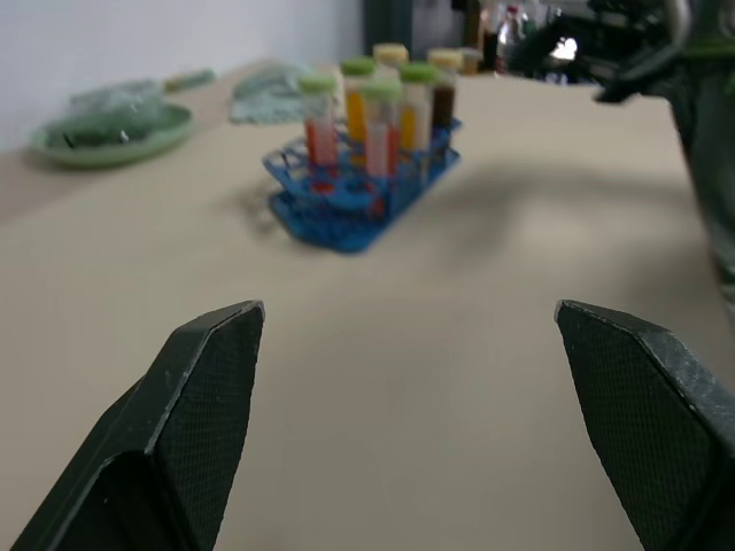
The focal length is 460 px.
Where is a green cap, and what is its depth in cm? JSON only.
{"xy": [358, 66], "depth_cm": 42.0}
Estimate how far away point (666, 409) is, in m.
0.065
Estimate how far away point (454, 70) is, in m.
0.451
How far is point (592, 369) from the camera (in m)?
0.087
